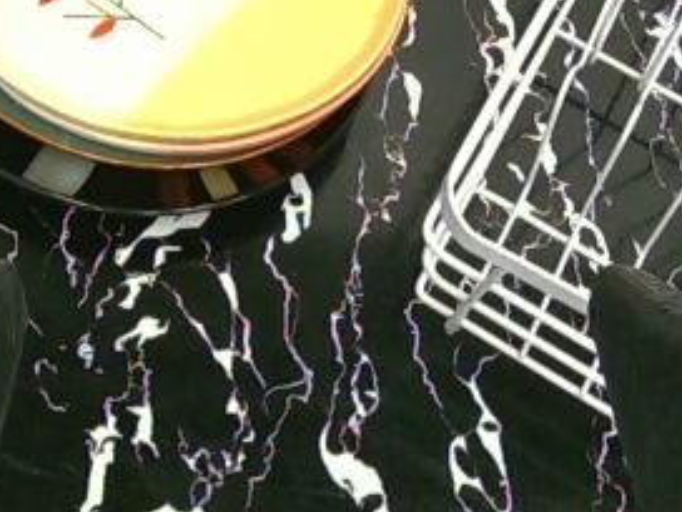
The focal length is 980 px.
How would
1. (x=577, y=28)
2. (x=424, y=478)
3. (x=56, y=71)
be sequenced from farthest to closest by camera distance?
(x=577, y=28), (x=424, y=478), (x=56, y=71)

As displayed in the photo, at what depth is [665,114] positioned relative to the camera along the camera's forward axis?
0.513 m

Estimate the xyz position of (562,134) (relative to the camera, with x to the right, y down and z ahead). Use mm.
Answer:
(112, -62, 494)

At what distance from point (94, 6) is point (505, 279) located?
21.9 cm

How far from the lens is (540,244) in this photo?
1.522 ft

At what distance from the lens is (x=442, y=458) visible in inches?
16.35

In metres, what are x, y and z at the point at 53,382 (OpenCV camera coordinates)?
(-0.114, 0.050, 0.392)

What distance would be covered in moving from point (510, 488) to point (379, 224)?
0.127 m

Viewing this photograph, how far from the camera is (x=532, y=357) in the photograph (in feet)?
1.446

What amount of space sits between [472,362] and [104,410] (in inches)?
6.21

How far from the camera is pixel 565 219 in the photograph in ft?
1.553

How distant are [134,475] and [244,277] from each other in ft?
0.308

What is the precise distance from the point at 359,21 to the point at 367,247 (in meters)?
0.101

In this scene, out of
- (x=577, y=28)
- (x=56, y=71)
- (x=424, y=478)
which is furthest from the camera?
(x=577, y=28)

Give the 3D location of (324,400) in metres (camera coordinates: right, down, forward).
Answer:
(-0.007, 0.059, 0.414)

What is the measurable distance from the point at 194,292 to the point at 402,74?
0.157 meters

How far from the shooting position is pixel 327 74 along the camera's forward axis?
0.407 m

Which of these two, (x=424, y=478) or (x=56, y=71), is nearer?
(x=56, y=71)

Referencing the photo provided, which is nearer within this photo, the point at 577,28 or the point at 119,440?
the point at 119,440

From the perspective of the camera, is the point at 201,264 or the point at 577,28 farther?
the point at 577,28

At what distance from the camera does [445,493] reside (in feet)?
1.345

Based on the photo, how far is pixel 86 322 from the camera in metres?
0.404

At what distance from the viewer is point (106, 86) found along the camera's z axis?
383 millimetres
